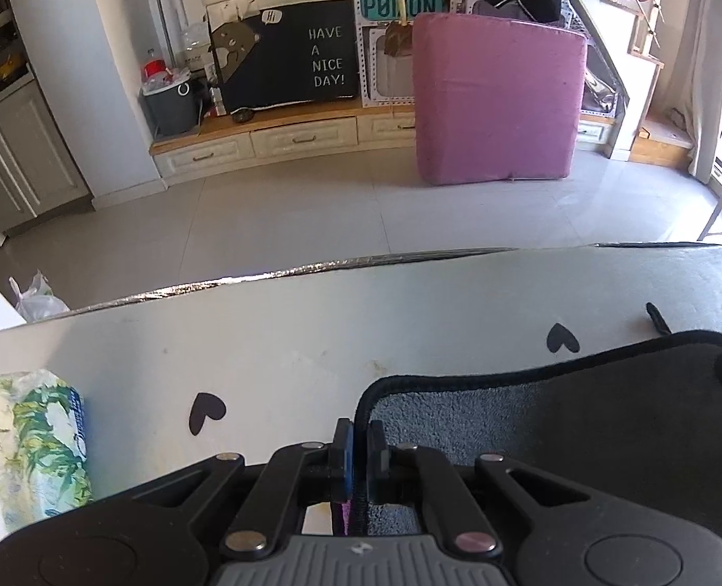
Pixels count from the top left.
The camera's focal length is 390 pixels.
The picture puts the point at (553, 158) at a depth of 1.54 meters.
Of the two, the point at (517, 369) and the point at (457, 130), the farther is the point at (457, 130).
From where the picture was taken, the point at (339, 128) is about 1.64 meters away.
